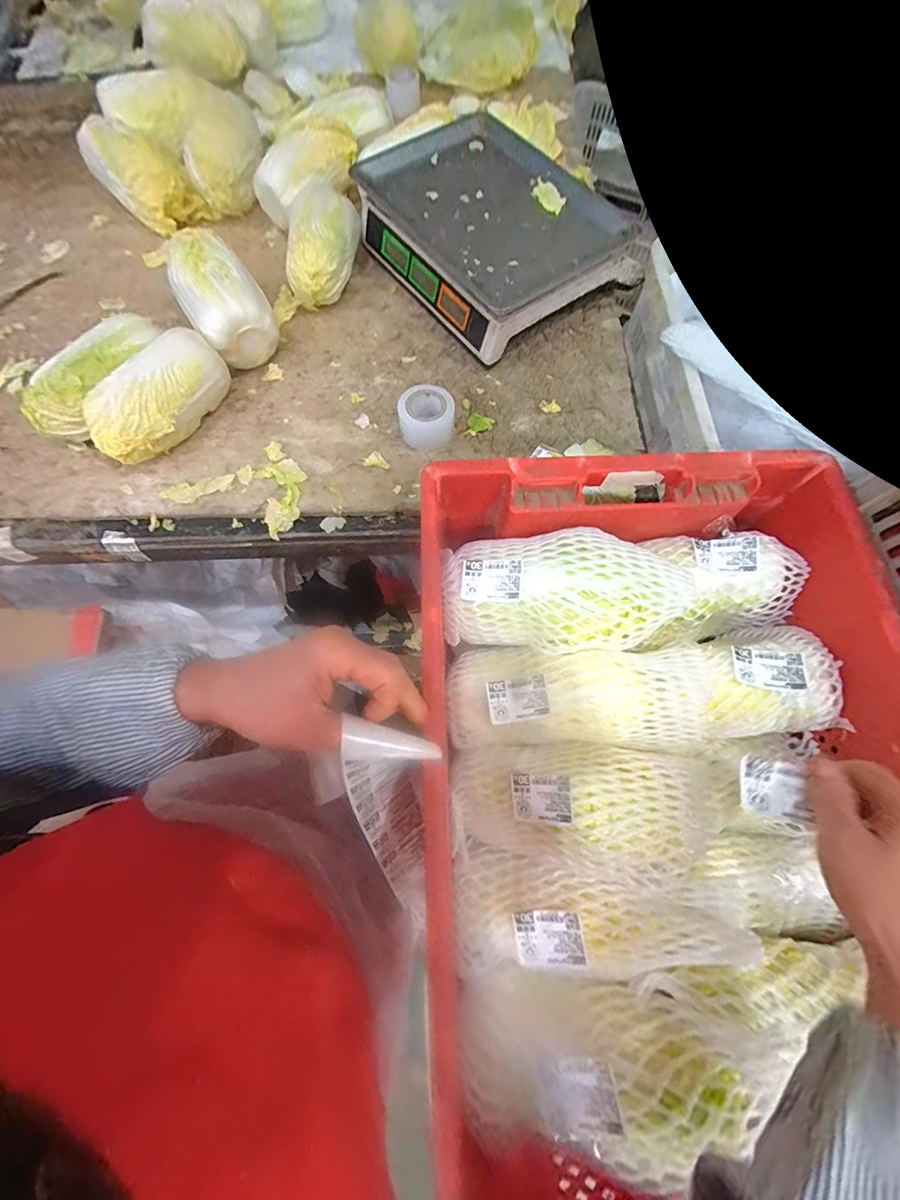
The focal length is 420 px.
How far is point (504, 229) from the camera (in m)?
0.562
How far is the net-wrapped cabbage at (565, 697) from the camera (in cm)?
41.2
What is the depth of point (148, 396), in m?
0.478
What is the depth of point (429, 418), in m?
0.511
